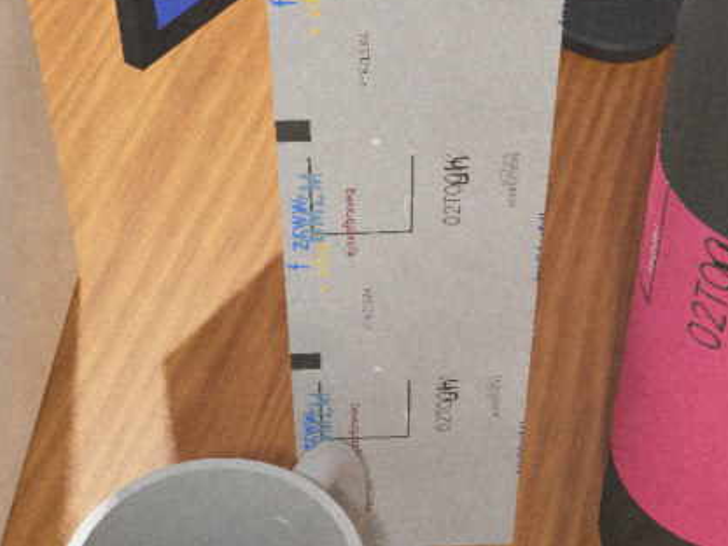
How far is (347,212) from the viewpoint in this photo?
0.378 m

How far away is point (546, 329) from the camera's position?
0.542 m

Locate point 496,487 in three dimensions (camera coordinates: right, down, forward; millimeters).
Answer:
(39, 63, 455)

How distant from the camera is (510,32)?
0.342 m

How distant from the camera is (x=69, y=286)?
0.547 m

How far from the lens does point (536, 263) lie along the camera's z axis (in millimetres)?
392

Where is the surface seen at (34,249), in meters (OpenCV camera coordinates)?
(-0.106, -0.008, 0.500)

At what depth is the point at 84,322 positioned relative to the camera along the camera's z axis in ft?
1.792

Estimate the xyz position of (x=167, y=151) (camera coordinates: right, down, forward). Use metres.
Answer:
(-0.077, -0.048, 0.613)

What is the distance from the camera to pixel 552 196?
591mm

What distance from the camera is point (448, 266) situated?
0.392 meters

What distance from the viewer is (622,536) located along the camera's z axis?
1.490 feet
